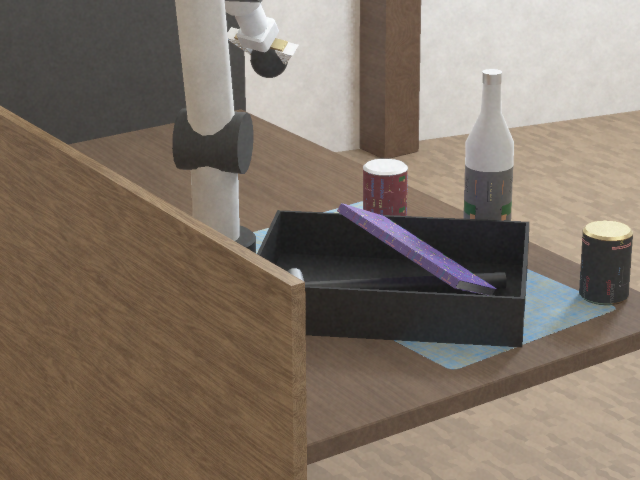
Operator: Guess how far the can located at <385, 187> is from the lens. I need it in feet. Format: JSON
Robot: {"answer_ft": 8.7}
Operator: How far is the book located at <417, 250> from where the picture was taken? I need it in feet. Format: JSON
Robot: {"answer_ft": 7.8}
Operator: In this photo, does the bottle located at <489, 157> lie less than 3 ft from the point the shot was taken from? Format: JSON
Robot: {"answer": false}
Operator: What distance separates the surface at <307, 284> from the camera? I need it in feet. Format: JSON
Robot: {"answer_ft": 8.0}
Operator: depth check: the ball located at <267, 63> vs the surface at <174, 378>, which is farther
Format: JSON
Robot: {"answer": "ball located at <267, 63>"}
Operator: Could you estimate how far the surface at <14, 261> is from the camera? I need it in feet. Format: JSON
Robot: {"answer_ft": 8.7}
